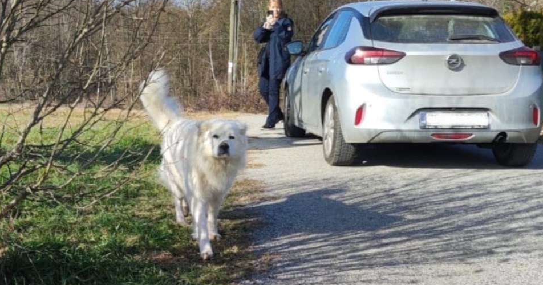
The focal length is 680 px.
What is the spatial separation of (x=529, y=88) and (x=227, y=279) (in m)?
4.03

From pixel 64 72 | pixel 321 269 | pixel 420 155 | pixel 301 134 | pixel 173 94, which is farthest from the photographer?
pixel 301 134

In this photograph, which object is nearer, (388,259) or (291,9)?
(388,259)

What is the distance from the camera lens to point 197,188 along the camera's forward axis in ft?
14.5

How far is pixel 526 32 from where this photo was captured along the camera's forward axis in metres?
11.9

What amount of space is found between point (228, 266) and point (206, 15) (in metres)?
19.2

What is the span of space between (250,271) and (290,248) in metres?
0.52

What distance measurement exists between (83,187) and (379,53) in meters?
3.05

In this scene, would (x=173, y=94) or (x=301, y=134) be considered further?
(x=301, y=134)

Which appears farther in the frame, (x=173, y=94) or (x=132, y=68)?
(x=173, y=94)

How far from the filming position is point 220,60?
25.0 meters

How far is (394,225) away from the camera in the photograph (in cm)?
474

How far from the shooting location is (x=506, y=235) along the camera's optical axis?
14.7 feet

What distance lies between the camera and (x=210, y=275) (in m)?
3.64

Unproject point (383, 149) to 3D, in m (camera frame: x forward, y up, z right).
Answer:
(8.17, -0.08, 1.35)

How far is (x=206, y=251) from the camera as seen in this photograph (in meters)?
3.97

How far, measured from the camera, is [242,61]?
23490 mm

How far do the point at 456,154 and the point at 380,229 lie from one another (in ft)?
11.8

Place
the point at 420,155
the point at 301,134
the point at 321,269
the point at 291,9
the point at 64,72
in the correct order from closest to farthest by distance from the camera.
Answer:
the point at 64,72 → the point at 321,269 → the point at 420,155 → the point at 301,134 → the point at 291,9

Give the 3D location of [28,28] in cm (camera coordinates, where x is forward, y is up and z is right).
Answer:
(300, 50, -107)

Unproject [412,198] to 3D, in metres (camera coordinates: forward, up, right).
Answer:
(5.56, -0.45, 1.15)

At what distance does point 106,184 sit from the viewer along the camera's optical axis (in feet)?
18.5

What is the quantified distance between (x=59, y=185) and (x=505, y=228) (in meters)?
2.96
